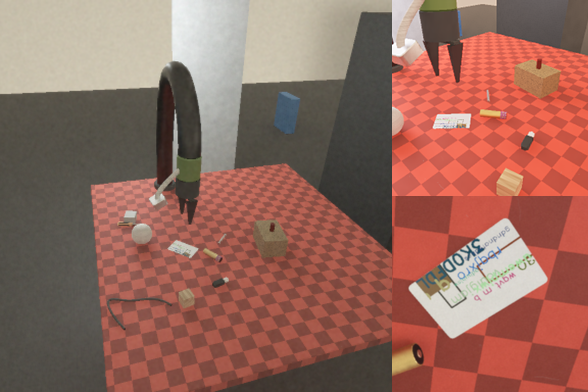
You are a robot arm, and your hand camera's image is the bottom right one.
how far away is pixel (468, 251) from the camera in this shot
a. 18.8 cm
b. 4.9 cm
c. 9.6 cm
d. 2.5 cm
a
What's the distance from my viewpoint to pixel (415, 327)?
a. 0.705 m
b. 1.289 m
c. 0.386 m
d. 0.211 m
d
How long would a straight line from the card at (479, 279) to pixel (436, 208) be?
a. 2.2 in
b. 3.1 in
a
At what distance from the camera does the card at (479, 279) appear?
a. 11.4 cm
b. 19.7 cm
b
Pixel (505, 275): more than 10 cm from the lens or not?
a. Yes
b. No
a
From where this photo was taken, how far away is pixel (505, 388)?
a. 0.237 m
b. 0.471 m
a
